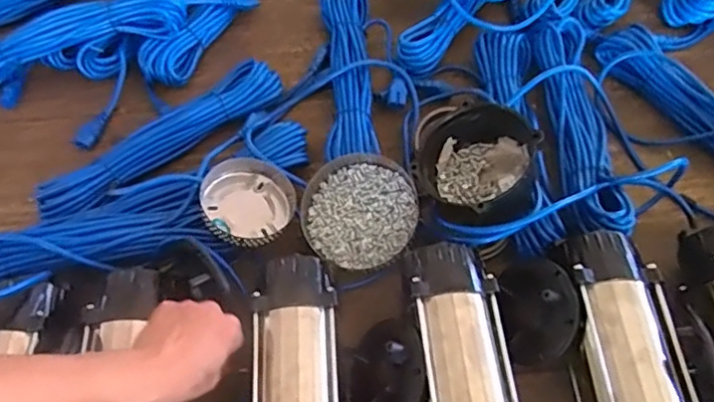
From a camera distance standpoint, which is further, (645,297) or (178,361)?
(645,297)

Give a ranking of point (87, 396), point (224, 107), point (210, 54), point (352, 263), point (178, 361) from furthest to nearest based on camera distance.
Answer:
1. point (210, 54)
2. point (224, 107)
3. point (352, 263)
4. point (178, 361)
5. point (87, 396)

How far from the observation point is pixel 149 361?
47.9 cm

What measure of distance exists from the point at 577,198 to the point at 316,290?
0.997ft

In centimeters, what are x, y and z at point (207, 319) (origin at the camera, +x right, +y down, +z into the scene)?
(-13.6, 10.8, 52.9)

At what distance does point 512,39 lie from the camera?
820 mm

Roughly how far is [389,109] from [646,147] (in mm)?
341

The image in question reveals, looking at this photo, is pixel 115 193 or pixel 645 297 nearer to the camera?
pixel 645 297

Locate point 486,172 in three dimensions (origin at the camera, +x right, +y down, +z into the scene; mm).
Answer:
(151, -33, 682)

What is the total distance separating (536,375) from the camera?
615 millimetres

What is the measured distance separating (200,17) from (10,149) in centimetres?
33.7

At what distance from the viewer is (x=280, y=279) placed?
1.914 ft

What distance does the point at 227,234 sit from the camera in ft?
2.126

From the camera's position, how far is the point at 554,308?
573 mm

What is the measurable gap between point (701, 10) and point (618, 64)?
19.7 cm

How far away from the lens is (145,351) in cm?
49.0

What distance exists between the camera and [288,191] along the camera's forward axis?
2.299ft

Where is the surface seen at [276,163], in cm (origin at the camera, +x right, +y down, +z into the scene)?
(-10.1, -4.7, 73.4)

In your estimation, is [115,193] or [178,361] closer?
[178,361]

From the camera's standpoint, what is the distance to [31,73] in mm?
896

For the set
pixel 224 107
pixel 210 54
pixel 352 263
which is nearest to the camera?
pixel 352 263

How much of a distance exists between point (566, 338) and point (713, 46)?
0.567 m

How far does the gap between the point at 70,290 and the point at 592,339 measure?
1.796 feet
